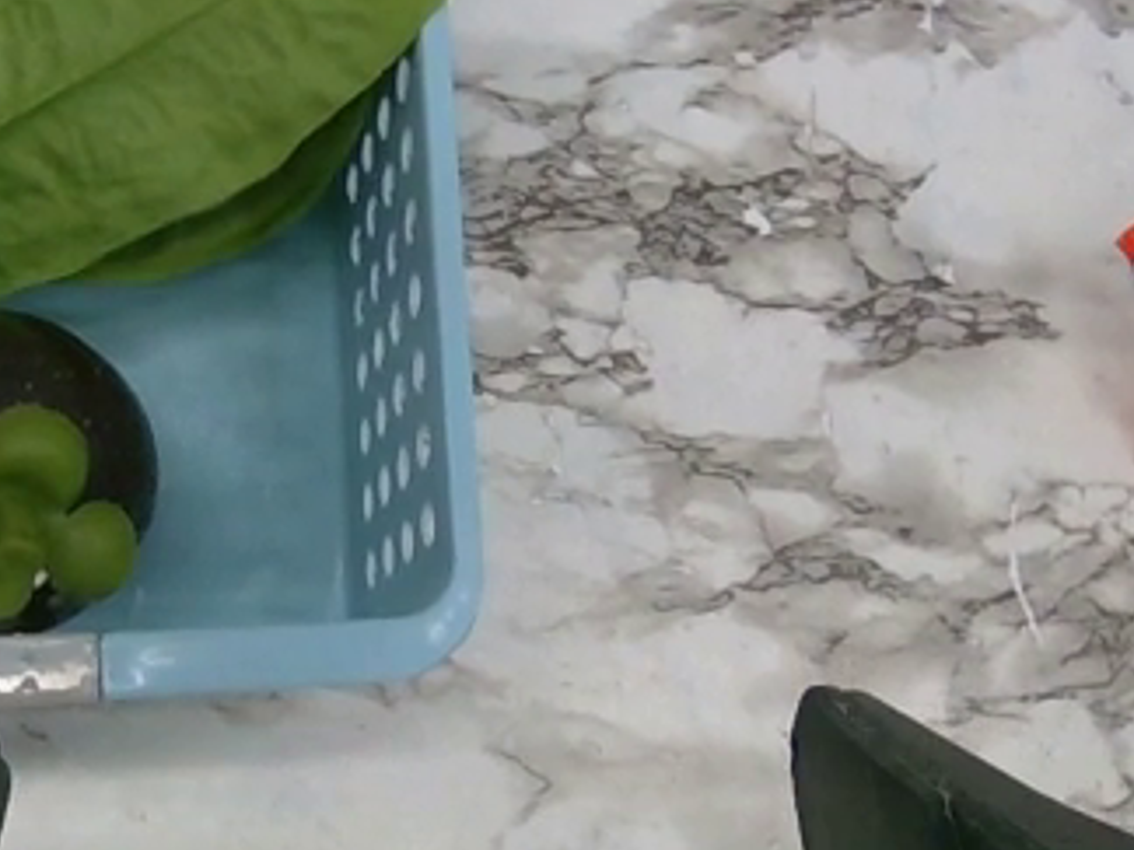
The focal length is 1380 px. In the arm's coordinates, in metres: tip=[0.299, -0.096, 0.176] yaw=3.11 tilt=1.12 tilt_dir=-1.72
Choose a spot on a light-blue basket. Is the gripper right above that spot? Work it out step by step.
Light-blue basket: pixel (414, 218)
Where the gripper would land: (258, 801)
Gap right in the image: about 0.021 m
Gap up in the image: about 0.105 m
Image right, in the arm's axes = (cos(yaw), sin(yaw)) = (cos(3.11), sin(3.11)) = (-1.000, 0.032)
Image up, in the arm's axes = (-sin(yaw), cos(yaw)) = (-0.032, -1.000)
Move = gap right * image right + gap up * image up = 0.021 * (-1.000, 0.032) + 0.105 * (-0.032, -1.000) = (-0.024, -0.104) m
Target = tip + move = (0.299, -0.096) + (-0.024, -0.104) = (0.275, -0.200) m
Length of the move = sqrt((-0.024)^2 + (-0.104)^2) = 0.107 m
Lined up (within 0.02 m)? 0.107 >= 0.02, so no
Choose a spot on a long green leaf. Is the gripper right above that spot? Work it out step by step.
Long green leaf: pixel (29, 78)
Where the gripper would land: (258, 801)
Gap right in the image: about -0.051 m
Gap up in the image: about 0.125 m
Image right, in the arm's axes = (cos(yaw), sin(yaw)) = (cos(3.11), sin(3.11)) = (-1.000, 0.032)
Image up, in the arm's axes = (-sin(yaw), cos(yaw)) = (-0.032, -1.000)
Move = gap right * image right + gap up * image up = -0.051 * (-1.000, 0.032) + 0.125 * (-0.032, -1.000) = (0.047, -0.127) m
Target = tip + move = (0.299, -0.096) + (0.047, -0.127) = (0.346, -0.223) m
Length of the move = sqrt(0.047^2 + (-0.127)^2) = 0.135 m
Lined up (within 0.02 m)? 0.135 >= 0.02, so no
